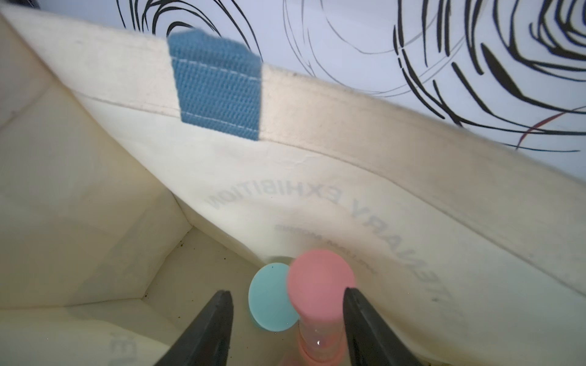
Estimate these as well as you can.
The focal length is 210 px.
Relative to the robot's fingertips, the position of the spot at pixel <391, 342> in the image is lower.
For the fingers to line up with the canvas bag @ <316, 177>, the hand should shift 1.6 centimeters to the right.
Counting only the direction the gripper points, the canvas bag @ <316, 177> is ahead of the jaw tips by 4.2 centimeters.
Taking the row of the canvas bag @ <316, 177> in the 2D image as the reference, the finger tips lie below it.
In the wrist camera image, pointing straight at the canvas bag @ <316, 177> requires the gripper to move up.
